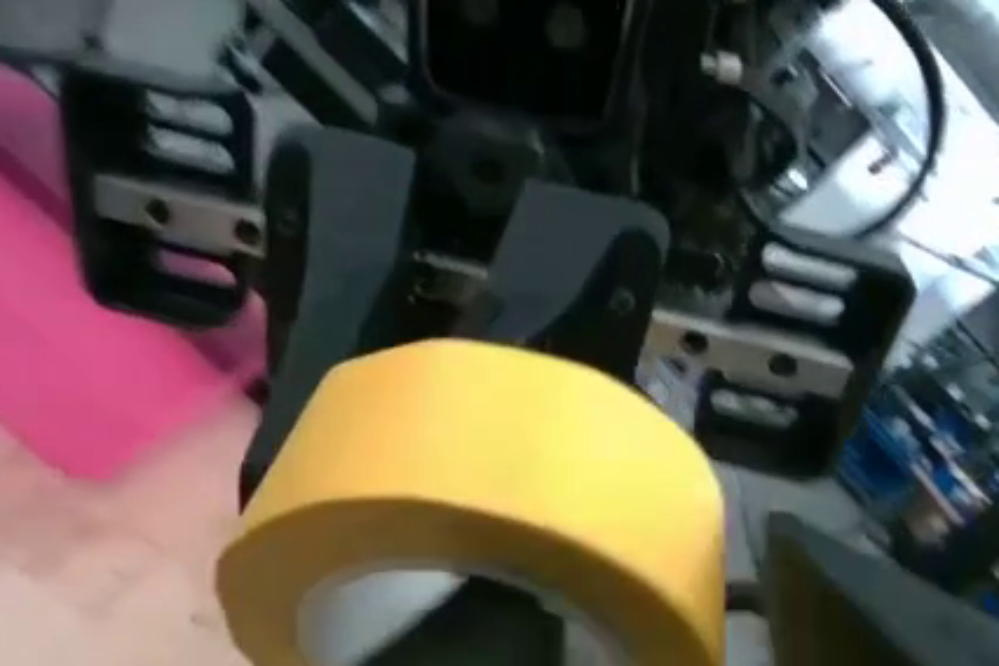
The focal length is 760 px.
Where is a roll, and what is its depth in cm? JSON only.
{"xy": [474, 463], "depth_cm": 7.6}
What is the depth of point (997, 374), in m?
4.303
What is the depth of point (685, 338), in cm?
17.6
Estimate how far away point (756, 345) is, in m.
0.171
